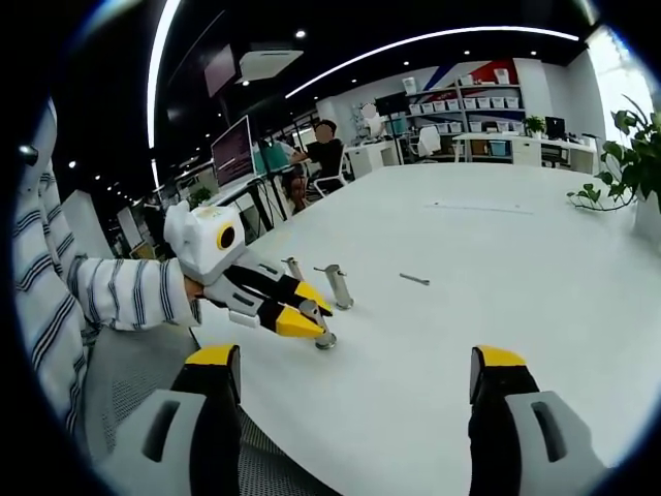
Prompt: Let me know the depth of the point at column 289, row 365. In millimeters, please.
Response: 233 mm

Prompt: Taking 1700 mm as the threshold, is the point at column 449, row 118 beyond it from the camera?
Response: yes

Prompt: how far is the point at column 289, row 365 from the point at column 377, row 346 in real life
In millimeters, please.
Response: 107 mm

Prompt: Guess how far the point at column 374, row 195 is from the lens. In millimeters, please.
Response: 726 mm

Prompt: the camera and the point at column 474, row 192 more than 750 mm apart?
Response: no

Prompt: Looking at this photo, is the point at column 459, row 410 or the point at column 282, row 166 farther from where the picture was taken?
Response: the point at column 282, row 166

Prompt: how far apart the point at column 474, row 192 and the point at column 459, row 410
In millimeters, please.
Response: 582 mm

Prompt: Judging from the image, how far is the point at column 282, row 166 from the point at column 374, row 195 (millimeters)?
Response: 1411 mm

